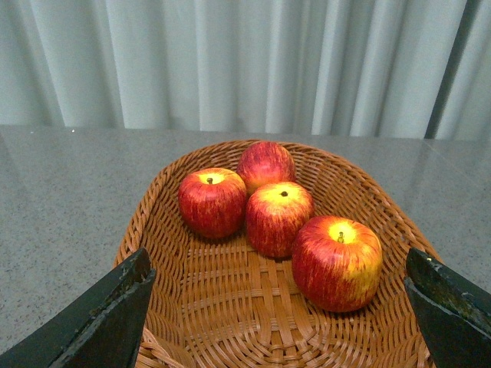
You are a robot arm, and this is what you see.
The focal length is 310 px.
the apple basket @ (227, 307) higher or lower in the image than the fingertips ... lower
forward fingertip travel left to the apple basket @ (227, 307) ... 91 mm
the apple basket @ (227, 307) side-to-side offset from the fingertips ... 23 mm to the left
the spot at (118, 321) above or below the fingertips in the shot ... below
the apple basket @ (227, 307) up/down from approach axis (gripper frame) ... 140 mm down
